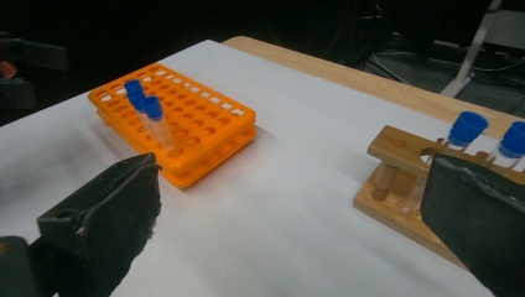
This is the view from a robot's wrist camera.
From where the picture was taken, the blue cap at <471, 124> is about 16.6 cm away.
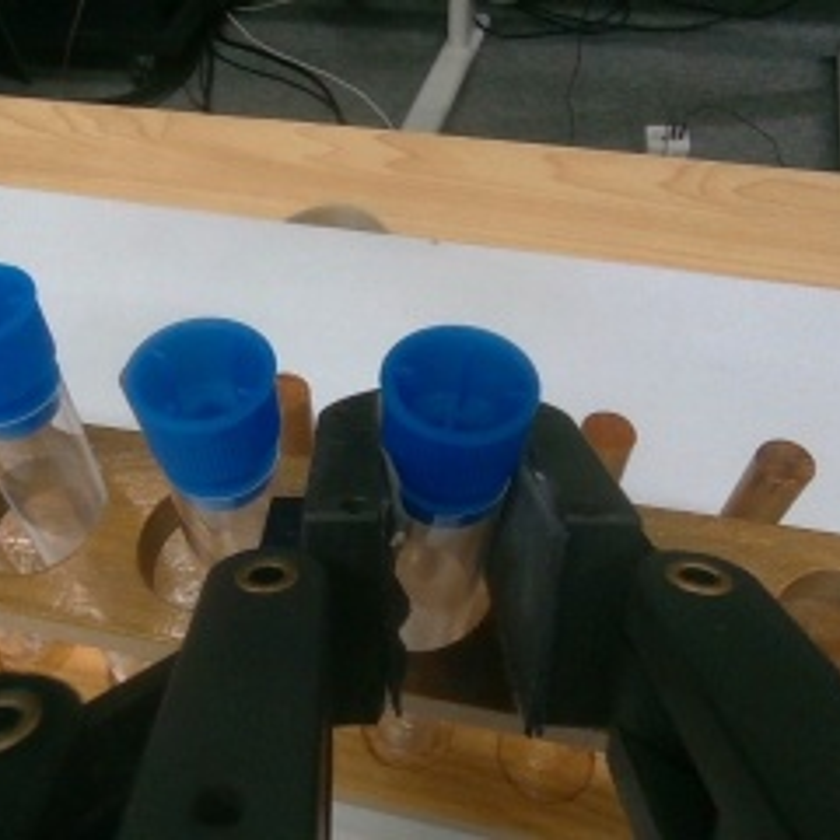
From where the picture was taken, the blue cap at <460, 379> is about 7.9 cm away.
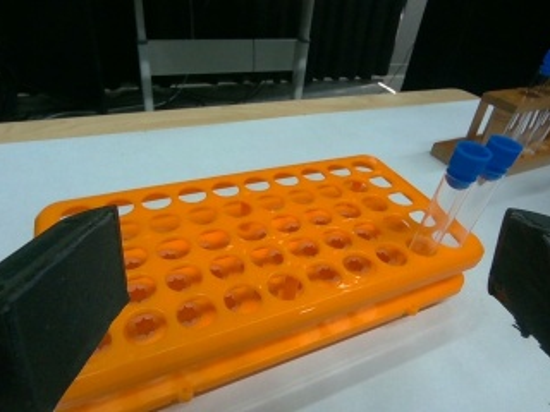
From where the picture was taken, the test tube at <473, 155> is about 17.4 cm away.
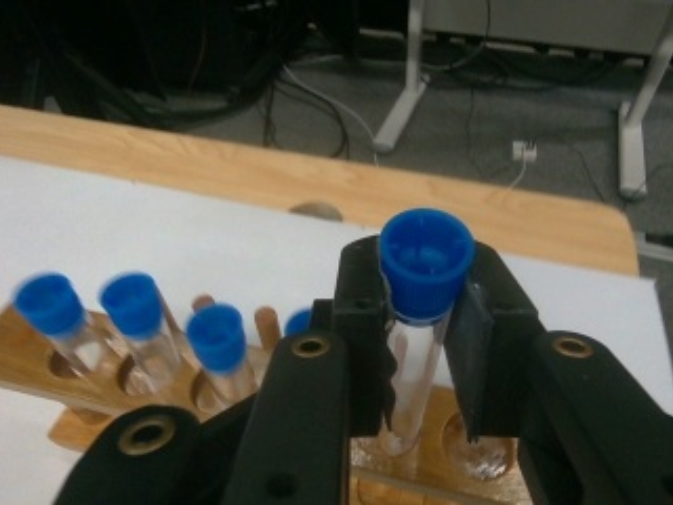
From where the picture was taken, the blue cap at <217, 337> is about 13.1 cm away.
